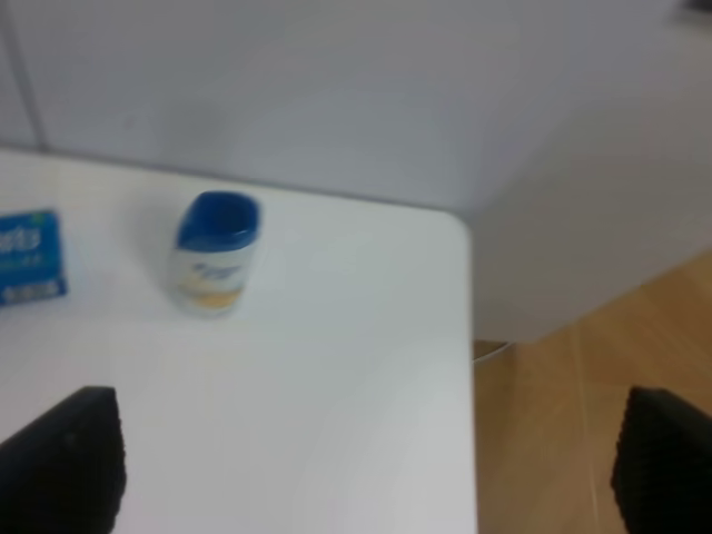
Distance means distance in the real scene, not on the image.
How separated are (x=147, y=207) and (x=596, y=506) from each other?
1.167 metres

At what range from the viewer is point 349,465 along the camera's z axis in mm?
552

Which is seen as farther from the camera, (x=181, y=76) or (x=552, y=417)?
(x=552, y=417)

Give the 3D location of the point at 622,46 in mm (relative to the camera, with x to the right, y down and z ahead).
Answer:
(175, -147, 454)

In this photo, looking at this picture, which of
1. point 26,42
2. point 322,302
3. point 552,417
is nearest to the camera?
point 26,42

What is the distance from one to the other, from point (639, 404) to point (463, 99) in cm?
42.1

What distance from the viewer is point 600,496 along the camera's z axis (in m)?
1.395

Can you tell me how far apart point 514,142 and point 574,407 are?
1.027m

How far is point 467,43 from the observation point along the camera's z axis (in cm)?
44.9

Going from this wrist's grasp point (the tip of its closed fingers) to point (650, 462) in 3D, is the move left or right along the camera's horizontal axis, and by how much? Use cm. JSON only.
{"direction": "right", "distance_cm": 4.5}

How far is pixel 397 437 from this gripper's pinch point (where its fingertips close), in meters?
0.464

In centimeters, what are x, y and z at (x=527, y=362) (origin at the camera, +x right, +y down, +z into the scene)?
(36.6, 20.4, 146.9)

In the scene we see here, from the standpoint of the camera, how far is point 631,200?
2.289ft

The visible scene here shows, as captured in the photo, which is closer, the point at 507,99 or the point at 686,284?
the point at 507,99

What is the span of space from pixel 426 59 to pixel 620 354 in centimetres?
124.7

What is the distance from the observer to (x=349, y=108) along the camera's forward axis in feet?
1.702

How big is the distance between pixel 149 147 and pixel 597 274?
62.6 cm

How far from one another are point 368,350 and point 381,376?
0.025 meters

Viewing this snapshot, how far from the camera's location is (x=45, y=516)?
0.088 m

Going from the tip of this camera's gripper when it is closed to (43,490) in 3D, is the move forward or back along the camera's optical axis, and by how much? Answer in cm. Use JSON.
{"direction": "back", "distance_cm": 3.3}

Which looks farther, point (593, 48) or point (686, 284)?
point (686, 284)

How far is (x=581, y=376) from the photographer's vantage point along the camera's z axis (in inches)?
58.60

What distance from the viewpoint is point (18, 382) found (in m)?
0.514

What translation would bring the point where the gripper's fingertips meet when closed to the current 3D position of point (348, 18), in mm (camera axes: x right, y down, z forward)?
(-8, -186, 305)

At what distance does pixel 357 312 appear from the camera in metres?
0.603

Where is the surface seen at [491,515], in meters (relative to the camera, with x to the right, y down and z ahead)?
(0.258, 0.481, 1.325)

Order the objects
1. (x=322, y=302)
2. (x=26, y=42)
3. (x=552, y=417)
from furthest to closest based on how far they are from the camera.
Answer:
(x=552, y=417), (x=322, y=302), (x=26, y=42)
